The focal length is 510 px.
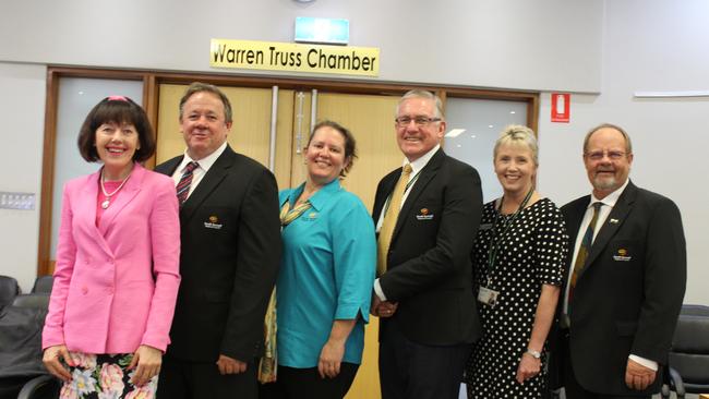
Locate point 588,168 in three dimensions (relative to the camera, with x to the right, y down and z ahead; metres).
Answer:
(1.03, -0.14, 2.25)

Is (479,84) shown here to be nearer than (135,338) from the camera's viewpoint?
No

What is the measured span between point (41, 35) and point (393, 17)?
8.74 feet

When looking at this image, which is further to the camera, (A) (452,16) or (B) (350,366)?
(A) (452,16)

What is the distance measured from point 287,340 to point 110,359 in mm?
588

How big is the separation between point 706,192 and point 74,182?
14.5ft

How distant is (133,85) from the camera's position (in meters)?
4.07

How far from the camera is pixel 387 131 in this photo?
4.16 m

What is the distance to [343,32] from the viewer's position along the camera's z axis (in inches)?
156

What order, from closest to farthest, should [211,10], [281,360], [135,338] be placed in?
[135,338] → [281,360] → [211,10]

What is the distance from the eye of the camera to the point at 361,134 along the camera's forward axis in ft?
13.6

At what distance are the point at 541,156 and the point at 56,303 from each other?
361 centimetres

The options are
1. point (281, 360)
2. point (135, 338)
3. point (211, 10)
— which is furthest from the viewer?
point (211, 10)

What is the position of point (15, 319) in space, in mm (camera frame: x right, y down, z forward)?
(-1737, 618, 2625)

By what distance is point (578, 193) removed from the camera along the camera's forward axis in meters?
4.14

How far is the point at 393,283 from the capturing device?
187 cm

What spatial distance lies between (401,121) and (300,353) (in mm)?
990

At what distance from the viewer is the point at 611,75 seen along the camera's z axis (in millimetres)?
4133

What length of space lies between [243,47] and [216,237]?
2.57 metres

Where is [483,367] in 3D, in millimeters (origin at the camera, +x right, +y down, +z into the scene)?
(519, 677, 2057)

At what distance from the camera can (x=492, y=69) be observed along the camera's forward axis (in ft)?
13.3

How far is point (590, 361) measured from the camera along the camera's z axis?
2.02 metres

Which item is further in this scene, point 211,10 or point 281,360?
point 211,10
